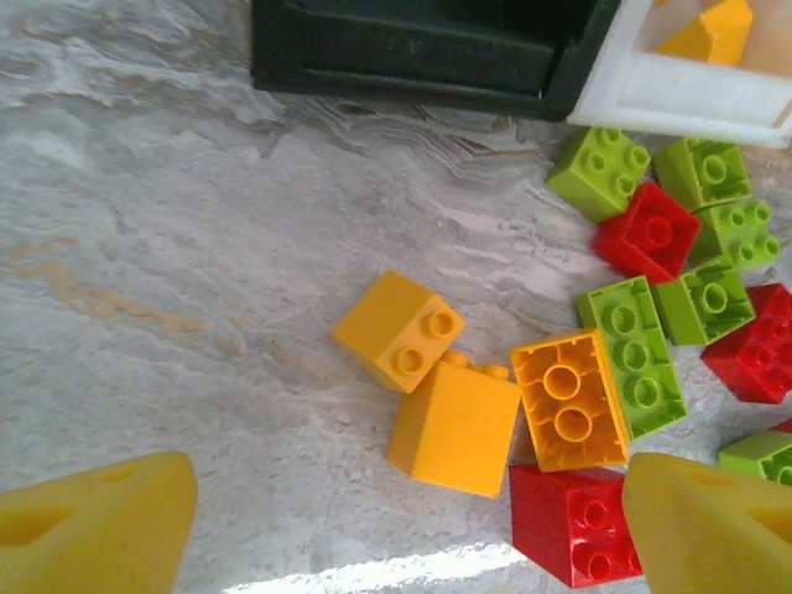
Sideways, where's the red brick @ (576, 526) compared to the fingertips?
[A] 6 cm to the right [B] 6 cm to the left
[A] 6 cm to the right
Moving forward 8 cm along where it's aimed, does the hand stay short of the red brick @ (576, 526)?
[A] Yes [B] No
[B] No
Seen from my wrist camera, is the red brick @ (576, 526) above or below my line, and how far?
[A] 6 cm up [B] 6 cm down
[B] 6 cm down
